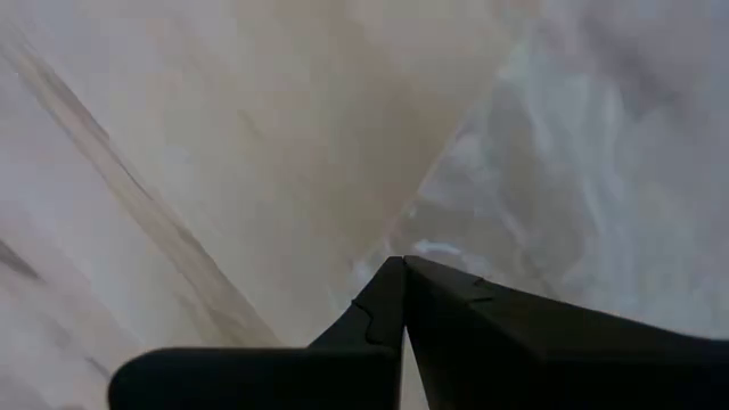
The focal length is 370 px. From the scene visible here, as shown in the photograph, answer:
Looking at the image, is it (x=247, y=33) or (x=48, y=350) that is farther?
(x=48, y=350)

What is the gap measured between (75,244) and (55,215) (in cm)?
1.2

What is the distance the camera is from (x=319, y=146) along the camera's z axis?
0.12 m

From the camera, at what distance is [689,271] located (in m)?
0.12

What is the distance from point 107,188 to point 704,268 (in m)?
0.20

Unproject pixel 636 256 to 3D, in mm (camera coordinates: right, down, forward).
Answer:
(89, 17, 121)

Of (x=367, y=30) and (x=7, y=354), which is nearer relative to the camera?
(x=367, y=30)

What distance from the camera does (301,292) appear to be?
128 millimetres

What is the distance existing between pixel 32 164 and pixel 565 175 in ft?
0.58

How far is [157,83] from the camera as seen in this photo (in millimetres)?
119

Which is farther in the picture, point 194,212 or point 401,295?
point 194,212

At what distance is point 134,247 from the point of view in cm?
12.8

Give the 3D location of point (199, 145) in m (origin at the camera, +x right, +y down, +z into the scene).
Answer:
(-0.055, -0.020, 0.121)

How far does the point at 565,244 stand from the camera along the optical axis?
4.78 inches

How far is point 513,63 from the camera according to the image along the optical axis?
113 mm

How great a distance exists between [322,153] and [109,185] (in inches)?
2.93

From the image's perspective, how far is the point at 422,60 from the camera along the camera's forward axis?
11.4 centimetres

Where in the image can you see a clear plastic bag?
[570,171]
